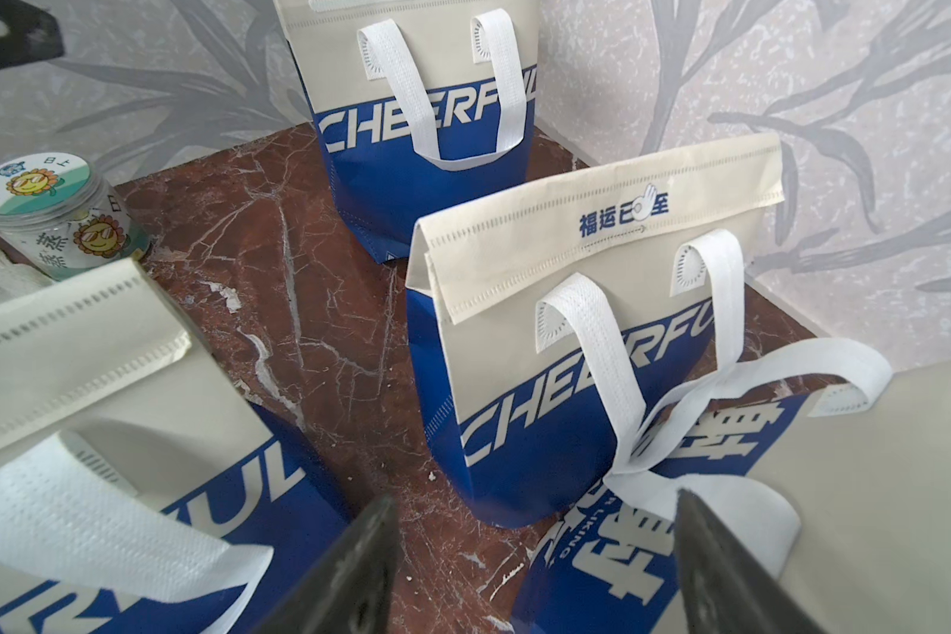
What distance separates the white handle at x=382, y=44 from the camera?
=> 28.7cm
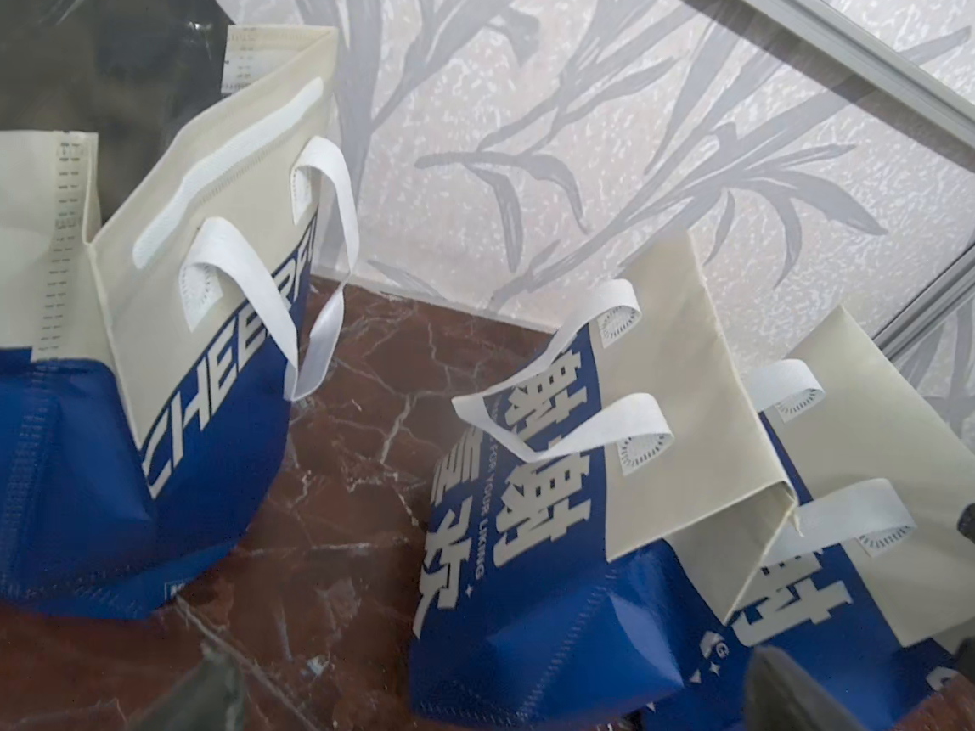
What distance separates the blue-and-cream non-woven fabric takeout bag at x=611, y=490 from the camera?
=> 26.5cm
